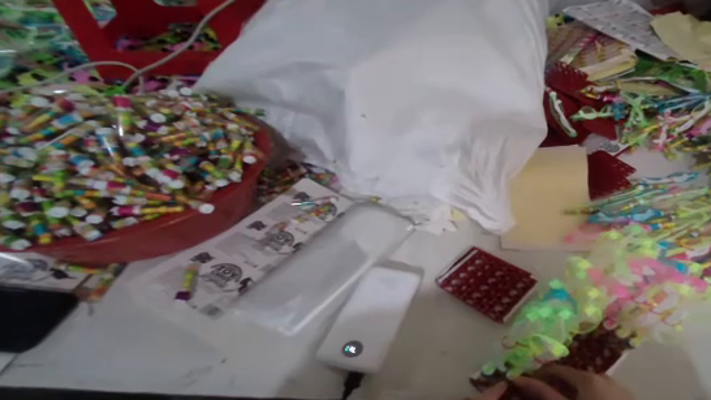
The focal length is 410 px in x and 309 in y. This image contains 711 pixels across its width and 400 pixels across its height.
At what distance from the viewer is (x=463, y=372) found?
1.471ft

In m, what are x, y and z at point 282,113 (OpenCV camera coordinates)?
(-0.099, -0.172, 0.672)

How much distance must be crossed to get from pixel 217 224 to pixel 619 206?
59.3 centimetres

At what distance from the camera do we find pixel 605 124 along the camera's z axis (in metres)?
0.737

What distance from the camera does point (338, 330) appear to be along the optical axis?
0.483 metres

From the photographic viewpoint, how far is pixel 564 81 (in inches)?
30.52

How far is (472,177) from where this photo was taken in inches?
18.59

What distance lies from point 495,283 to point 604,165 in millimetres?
388

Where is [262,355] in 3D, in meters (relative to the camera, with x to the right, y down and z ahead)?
(-0.090, 0.219, 0.493)

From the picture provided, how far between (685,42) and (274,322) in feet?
3.527

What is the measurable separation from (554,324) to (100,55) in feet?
3.094

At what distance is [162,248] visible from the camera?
62.3cm

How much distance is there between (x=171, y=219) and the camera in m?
0.520

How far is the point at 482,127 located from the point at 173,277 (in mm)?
444

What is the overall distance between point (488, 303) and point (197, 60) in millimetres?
818

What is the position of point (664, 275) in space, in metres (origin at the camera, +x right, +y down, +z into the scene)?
(0.281, 0.095, 0.319)

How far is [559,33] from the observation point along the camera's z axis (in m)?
0.956

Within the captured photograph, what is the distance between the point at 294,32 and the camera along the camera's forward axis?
562mm
